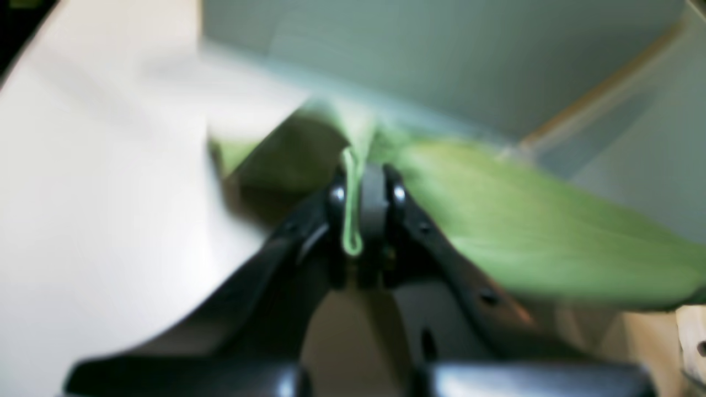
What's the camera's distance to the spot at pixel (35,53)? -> 0.357 m
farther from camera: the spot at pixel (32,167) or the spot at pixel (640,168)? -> the spot at pixel (640,168)
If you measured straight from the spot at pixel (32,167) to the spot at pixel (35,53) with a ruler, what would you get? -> 0.172 m
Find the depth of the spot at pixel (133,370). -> 0.038 m
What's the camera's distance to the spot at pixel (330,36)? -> 0.509 m
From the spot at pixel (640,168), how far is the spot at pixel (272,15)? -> 0.743 m
